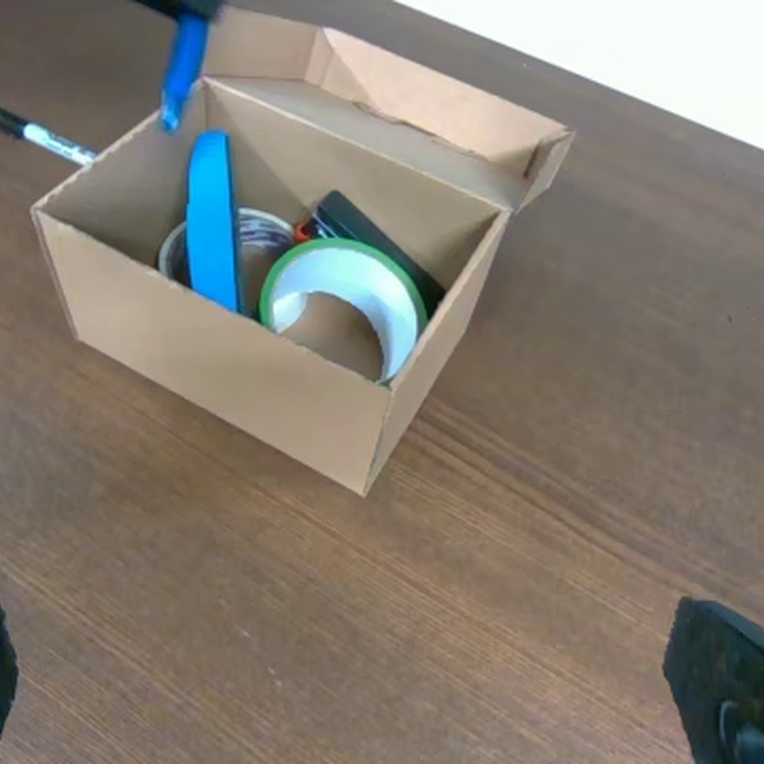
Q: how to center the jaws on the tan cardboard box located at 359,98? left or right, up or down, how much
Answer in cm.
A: Right: 0.6 cm / up: 5.0 cm.
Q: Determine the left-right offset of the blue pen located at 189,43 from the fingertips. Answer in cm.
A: Left: 7.4 cm.
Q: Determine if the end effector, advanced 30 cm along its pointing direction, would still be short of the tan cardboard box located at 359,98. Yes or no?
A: Yes.
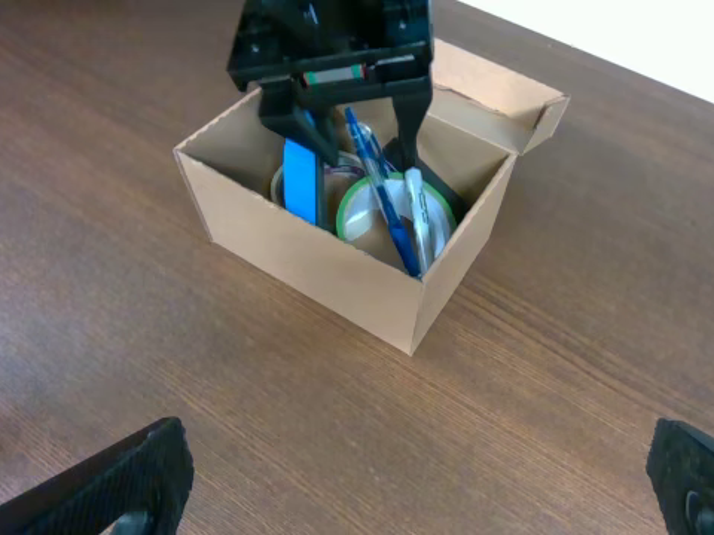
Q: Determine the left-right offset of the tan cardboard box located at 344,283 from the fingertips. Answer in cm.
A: Left: 5.6 cm.
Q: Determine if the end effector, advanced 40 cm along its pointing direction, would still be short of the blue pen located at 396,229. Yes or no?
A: No.
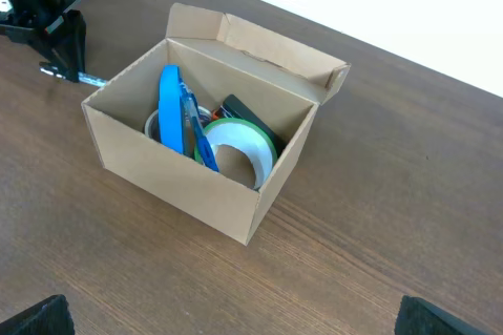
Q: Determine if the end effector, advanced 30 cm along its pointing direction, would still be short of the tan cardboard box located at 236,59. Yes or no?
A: Yes.
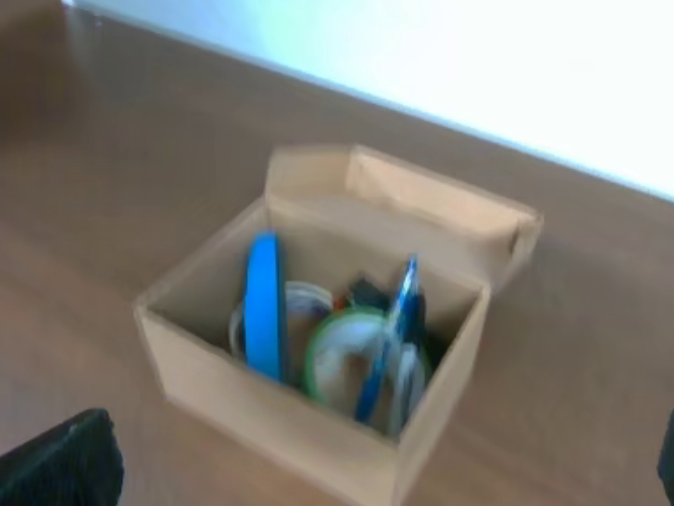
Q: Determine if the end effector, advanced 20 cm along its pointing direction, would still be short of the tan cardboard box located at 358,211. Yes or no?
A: Yes.
